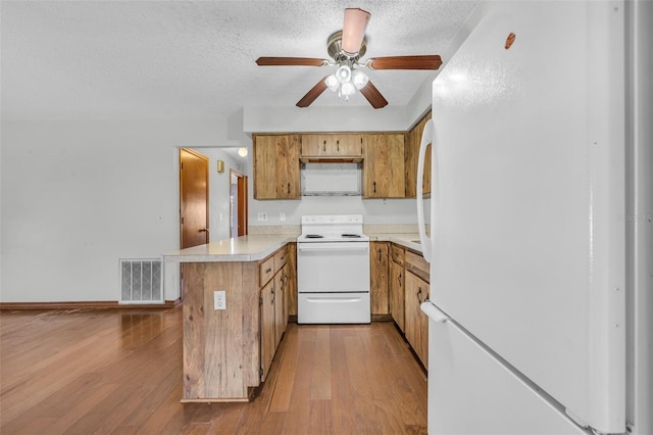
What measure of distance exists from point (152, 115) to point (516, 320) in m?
4.26

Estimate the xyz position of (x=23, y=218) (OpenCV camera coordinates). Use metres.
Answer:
(-3.84, 0.01, 3.77)

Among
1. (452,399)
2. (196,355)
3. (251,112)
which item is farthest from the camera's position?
(251,112)

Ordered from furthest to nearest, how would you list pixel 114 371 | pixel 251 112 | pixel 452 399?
1. pixel 251 112
2. pixel 114 371
3. pixel 452 399

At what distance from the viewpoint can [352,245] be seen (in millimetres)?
3086

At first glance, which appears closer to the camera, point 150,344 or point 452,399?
point 452,399

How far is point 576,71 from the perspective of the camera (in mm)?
460

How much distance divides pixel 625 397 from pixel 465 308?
38 cm

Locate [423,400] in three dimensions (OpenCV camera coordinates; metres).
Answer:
(0.59, 1.11, 1.79)

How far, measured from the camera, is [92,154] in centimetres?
379

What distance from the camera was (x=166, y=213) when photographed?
3.78 meters

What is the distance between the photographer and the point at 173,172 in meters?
3.80

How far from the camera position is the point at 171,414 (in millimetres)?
1708

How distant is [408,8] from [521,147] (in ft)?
5.54

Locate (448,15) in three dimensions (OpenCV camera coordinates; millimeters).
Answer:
(781, -1290, 1898)

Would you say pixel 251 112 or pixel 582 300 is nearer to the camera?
pixel 582 300

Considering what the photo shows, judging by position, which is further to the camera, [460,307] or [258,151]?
[258,151]

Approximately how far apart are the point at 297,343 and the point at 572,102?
2606 millimetres

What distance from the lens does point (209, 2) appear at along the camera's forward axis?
177 centimetres

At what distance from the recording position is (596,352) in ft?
1.45

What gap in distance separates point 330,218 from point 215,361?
217 cm

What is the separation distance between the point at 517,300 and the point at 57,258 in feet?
16.2

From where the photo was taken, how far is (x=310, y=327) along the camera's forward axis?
3.02 metres
